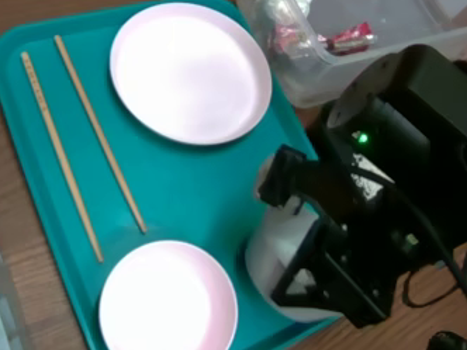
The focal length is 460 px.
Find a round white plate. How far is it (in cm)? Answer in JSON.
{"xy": [192, 73], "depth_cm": 53.0}
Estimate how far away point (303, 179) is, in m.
0.32
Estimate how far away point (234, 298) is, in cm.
40.7
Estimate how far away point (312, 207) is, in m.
0.33
